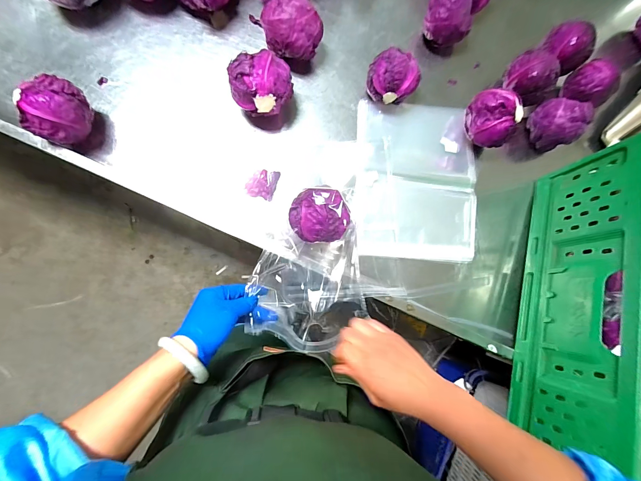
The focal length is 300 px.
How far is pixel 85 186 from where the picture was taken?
1.237m

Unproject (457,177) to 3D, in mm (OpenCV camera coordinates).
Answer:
(301, -138, 659)

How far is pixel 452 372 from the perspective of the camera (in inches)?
53.22

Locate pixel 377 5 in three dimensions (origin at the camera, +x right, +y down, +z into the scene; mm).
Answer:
(128, -524, 668)

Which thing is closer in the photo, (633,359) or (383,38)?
(633,359)

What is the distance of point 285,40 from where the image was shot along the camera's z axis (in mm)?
558

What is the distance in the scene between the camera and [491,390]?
1067mm

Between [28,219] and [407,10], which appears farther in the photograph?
[28,219]

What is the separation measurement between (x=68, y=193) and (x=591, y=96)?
67.37 inches

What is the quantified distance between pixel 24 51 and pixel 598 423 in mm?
1132

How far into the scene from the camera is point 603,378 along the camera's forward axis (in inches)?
17.57

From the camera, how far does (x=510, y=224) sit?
0.724 meters

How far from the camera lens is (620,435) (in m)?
0.402

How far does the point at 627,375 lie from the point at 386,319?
0.977 meters

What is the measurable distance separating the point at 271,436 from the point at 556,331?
54.7 cm

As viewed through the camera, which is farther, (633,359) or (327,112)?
(327,112)

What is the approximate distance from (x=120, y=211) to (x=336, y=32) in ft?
3.697

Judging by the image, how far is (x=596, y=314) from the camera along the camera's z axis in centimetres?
47.5

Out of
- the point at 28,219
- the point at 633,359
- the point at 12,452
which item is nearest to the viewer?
the point at 12,452

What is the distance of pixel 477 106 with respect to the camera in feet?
1.956

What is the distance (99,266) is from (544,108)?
158.5 centimetres

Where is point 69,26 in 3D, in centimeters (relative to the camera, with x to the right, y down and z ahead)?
(-48.5, -41.4, 58.0)

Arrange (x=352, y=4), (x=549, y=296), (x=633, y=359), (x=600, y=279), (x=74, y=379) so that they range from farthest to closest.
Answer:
1. (x=74, y=379)
2. (x=352, y=4)
3. (x=549, y=296)
4. (x=600, y=279)
5. (x=633, y=359)
